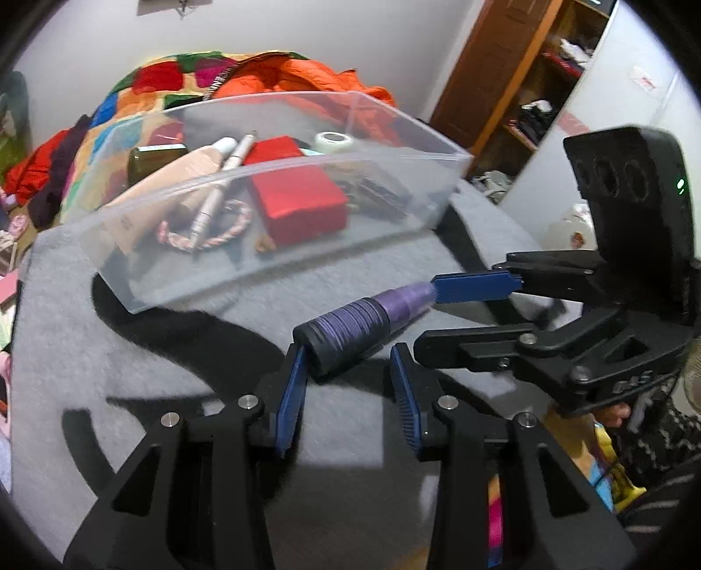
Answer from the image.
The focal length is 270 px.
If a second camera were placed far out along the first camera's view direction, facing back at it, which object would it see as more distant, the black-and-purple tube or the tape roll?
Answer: the black-and-purple tube
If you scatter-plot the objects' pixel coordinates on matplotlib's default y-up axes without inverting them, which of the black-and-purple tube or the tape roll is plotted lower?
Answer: the tape roll
